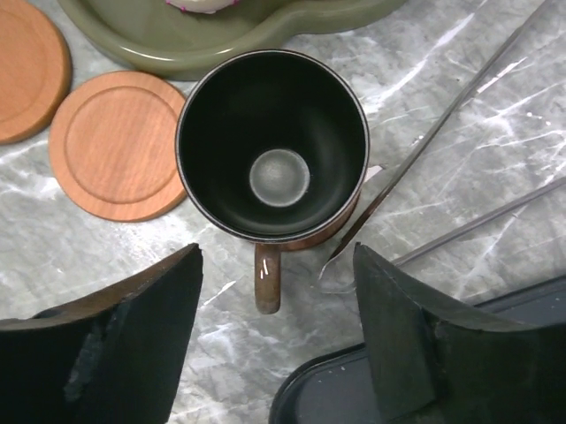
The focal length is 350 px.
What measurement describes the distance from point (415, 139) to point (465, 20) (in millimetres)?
84

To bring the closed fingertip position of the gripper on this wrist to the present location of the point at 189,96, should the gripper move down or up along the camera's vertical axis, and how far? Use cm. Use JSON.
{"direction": "up", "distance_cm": 5.7}

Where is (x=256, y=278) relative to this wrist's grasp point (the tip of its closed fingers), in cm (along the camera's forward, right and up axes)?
(-1.9, -0.7, -0.7)

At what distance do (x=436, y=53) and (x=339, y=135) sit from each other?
4.96 inches

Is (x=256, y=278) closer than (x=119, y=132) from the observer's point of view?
Yes

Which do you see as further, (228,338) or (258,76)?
(228,338)

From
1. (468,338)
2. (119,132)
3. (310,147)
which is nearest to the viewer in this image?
(468,338)

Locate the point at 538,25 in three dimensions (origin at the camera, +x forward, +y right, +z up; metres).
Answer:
(0.219, 0.158, 0.118)

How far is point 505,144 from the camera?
21.5 centimetres

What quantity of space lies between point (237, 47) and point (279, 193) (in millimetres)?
88

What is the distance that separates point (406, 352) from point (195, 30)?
208 mm

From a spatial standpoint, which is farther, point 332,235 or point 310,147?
point 332,235

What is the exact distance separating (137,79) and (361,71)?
0.14 m

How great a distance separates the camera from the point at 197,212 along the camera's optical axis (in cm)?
20.9

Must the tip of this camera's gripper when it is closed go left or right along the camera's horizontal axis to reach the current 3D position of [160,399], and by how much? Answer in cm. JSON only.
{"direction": "left", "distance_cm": 3.4}

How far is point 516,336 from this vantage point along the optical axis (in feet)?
0.14

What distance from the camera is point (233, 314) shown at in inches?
8.16

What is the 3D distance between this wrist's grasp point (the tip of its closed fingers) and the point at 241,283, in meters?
0.07

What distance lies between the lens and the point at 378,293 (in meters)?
0.11

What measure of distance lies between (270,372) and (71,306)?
0.15 meters

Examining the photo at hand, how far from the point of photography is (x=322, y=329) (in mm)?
208

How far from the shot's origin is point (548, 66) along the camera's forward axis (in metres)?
0.22

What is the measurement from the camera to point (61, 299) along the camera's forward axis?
0.21m

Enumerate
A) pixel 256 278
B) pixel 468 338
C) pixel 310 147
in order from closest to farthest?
pixel 468 338
pixel 256 278
pixel 310 147

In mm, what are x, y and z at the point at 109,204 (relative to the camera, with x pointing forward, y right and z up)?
(202, -105, 3)

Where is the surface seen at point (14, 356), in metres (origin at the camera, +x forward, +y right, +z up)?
(0.051, -0.041, -0.022)

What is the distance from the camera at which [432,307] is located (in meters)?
0.08
